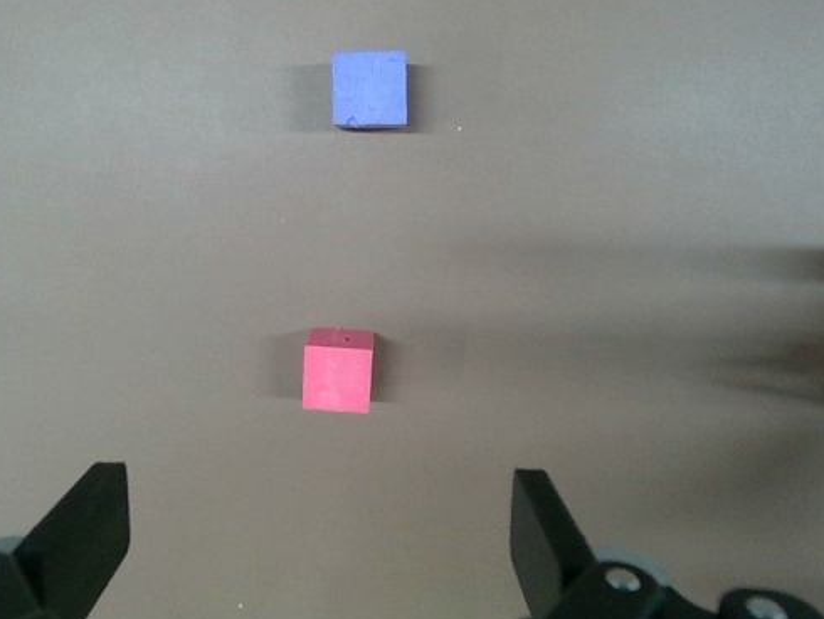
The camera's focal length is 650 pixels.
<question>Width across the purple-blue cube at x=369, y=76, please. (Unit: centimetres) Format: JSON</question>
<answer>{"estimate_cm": 6}</answer>
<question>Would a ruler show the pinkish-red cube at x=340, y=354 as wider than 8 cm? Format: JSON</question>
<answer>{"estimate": false}</answer>
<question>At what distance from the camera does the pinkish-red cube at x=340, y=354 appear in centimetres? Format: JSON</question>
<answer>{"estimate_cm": 57}</answer>
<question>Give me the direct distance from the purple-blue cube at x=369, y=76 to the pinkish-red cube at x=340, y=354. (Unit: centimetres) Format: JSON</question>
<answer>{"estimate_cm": 24}</answer>
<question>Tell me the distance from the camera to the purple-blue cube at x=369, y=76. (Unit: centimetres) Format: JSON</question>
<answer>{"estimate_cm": 53}</answer>
